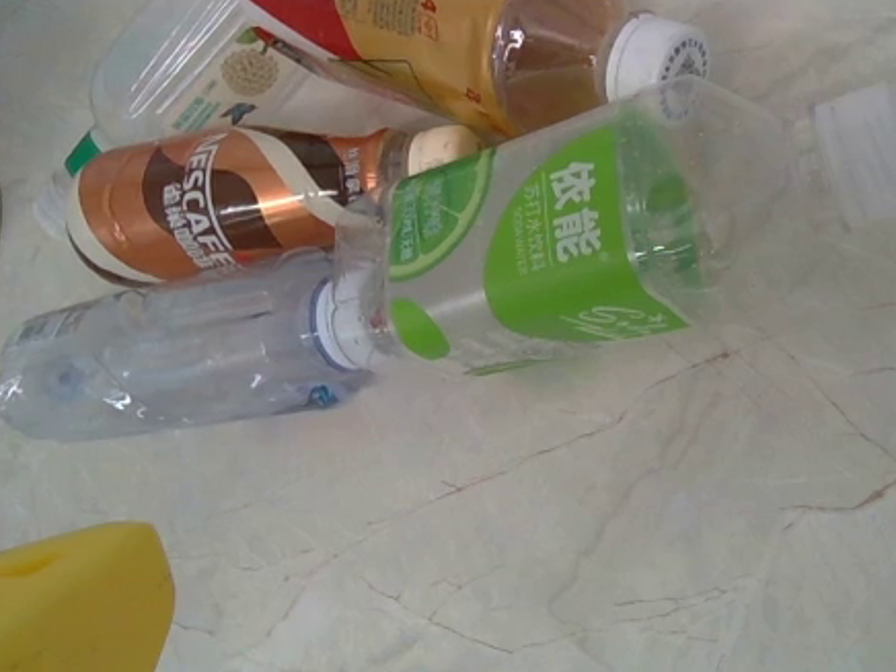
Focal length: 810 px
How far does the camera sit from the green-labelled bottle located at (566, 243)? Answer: 19.9 centimeters.
